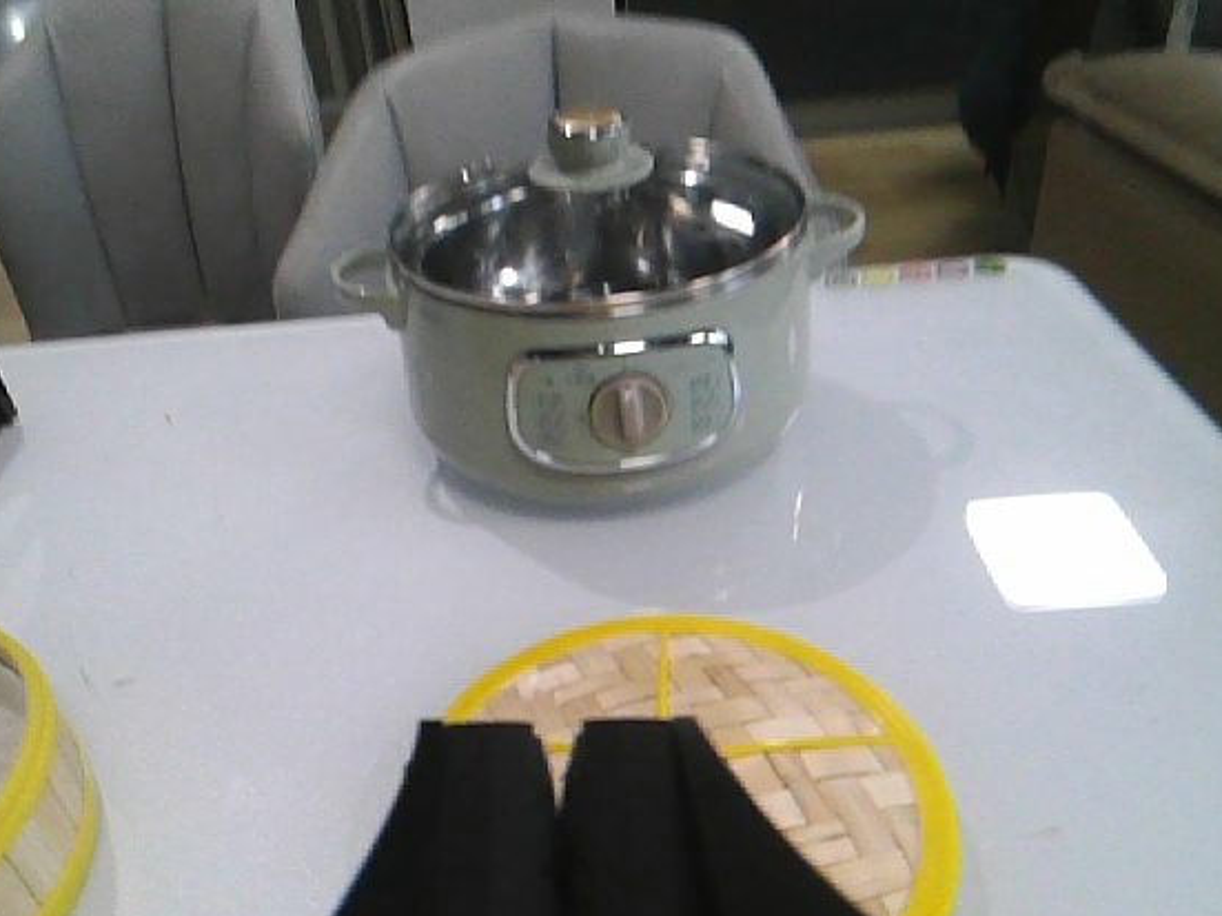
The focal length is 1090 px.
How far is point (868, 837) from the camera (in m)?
0.413
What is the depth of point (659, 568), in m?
0.586
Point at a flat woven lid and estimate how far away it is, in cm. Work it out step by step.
Location: (823, 764)
Edges: (533, 645), (958, 842)
Span in the image = √((958 − 533)² + (842 − 645)²) = 468 px
Physical span ≈ 20.0 cm
Distance from the camera = focal length × physical span ÷ span in the image = 1090 × 20.0 ÷ 468 = 46.6 cm
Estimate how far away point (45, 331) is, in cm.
149.8
